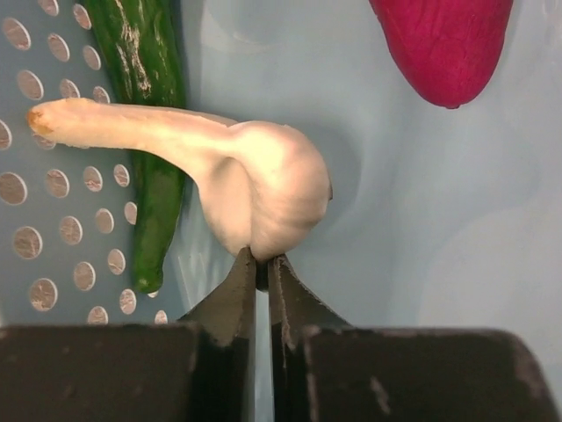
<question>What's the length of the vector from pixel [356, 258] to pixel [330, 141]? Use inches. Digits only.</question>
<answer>1.9</answer>
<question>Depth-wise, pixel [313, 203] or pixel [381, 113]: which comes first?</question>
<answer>pixel [313, 203]</answer>
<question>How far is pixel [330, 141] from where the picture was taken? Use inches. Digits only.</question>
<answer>5.8</answer>
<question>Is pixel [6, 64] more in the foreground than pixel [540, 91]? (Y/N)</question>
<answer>Y.</answer>
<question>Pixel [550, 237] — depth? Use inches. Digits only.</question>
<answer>5.5</answer>
